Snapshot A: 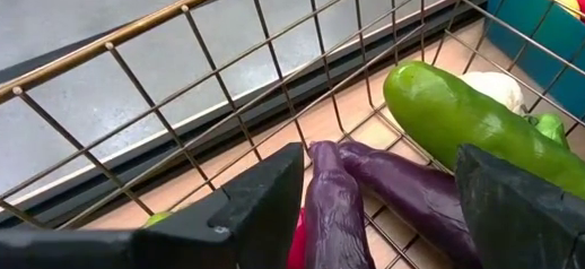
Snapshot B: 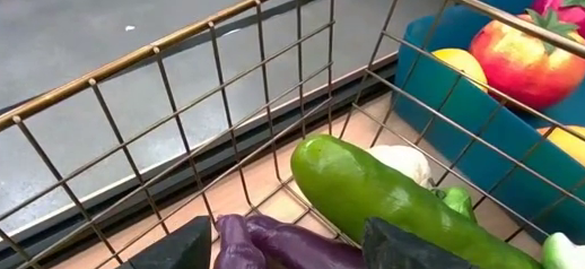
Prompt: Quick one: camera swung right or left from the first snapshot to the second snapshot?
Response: right

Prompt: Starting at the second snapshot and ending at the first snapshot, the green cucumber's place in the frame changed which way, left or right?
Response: right

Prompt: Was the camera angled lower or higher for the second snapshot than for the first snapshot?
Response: higher

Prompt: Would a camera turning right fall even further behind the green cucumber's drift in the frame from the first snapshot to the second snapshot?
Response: yes

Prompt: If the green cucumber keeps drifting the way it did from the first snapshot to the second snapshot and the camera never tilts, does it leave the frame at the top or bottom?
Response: bottom

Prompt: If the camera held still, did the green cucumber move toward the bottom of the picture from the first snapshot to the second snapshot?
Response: yes

